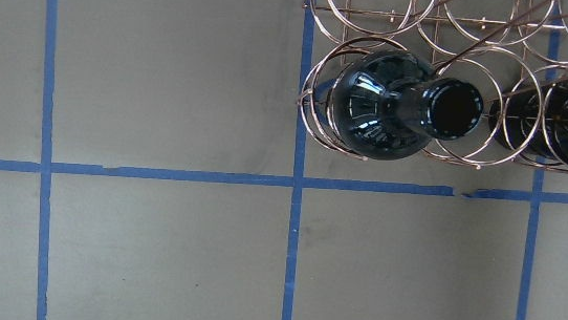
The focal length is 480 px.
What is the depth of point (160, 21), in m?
0.457
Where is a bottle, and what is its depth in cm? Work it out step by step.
Position in the image: (390, 103)
Edge pixels: (377, 159), (426, 63)
Span in pixels = √((426 - 377)² + (159 - 63)²) = 108 px
True span ≈ 6.7 cm
Depth = focal length × true span / span in pixels = 480 × 6.7 / 108 = 29.8 cm
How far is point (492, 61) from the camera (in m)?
0.464
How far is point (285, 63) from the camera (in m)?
0.463
